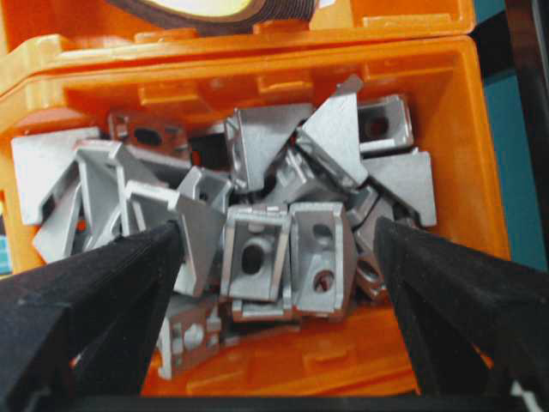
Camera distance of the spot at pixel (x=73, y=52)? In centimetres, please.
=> 15.4 cm
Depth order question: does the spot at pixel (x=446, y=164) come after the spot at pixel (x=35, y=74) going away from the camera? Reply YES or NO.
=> YES
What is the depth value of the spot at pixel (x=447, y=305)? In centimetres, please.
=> 10.5 cm
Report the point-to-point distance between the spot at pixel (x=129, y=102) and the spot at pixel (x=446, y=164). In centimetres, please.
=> 11.2 cm
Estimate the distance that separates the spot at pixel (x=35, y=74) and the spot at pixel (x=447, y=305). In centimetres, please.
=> 12.3 cm
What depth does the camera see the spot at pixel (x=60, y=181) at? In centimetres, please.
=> 17.7 cm
